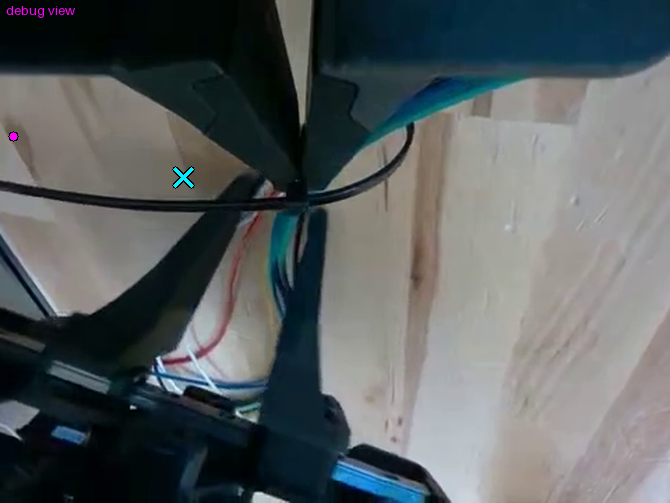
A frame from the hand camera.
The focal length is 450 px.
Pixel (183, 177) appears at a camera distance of 7.2 in.
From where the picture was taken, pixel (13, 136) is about 7.9 in away.
